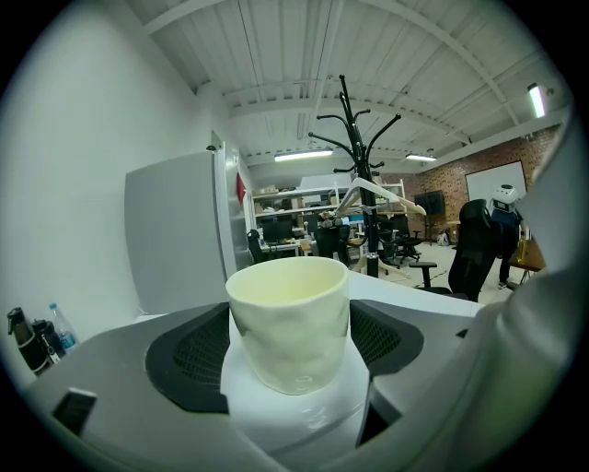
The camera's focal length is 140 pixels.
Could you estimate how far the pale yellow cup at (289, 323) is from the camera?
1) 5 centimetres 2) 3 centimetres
1)
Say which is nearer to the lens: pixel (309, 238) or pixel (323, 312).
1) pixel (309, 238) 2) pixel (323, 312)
2)
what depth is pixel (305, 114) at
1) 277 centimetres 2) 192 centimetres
2)
